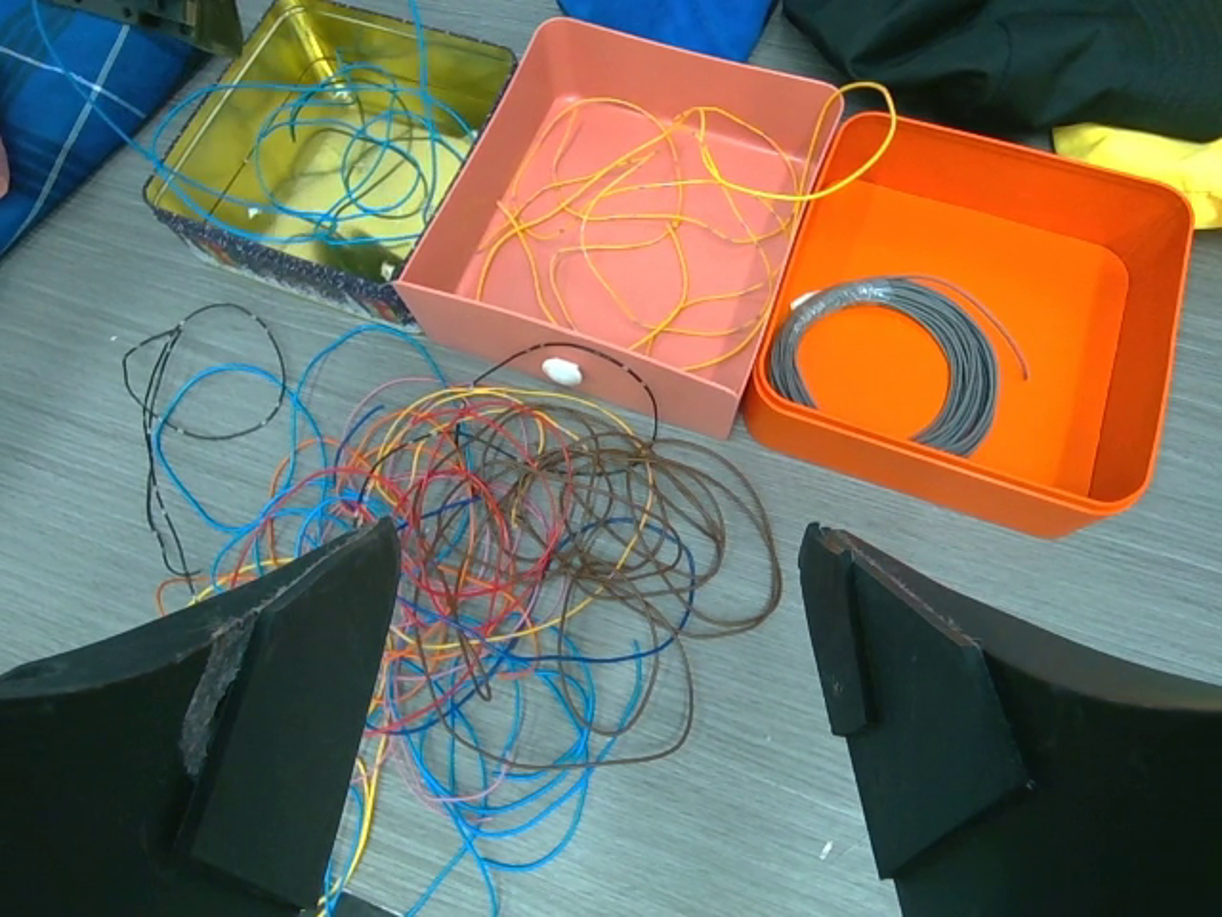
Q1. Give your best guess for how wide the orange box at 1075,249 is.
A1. Somewhere near 19.6 cm.

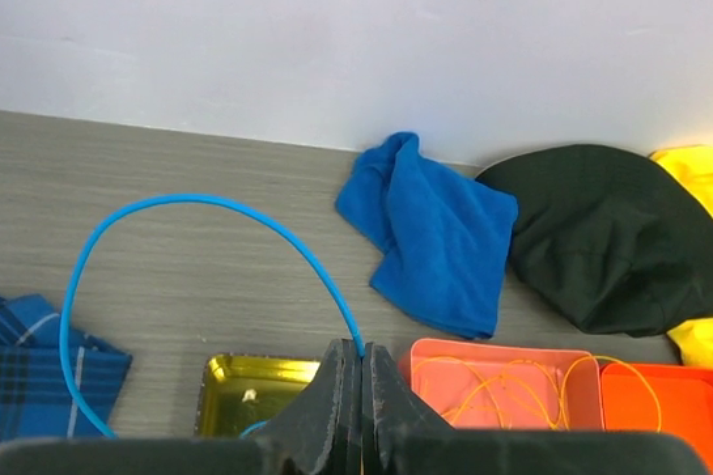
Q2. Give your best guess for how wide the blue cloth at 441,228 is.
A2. Somewhere near 19.1 cm.

